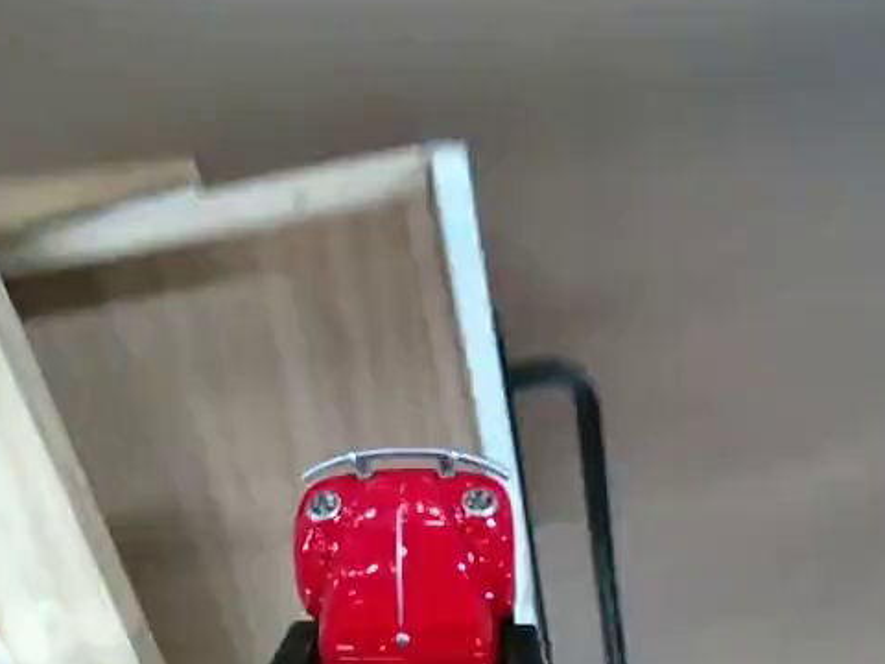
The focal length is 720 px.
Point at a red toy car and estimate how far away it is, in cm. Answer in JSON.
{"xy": [404, 546], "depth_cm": 14.1}
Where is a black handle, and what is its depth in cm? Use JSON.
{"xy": [535, 371], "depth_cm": 24.9}
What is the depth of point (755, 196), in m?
0.371
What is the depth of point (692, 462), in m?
0.427
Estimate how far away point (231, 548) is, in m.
0.296
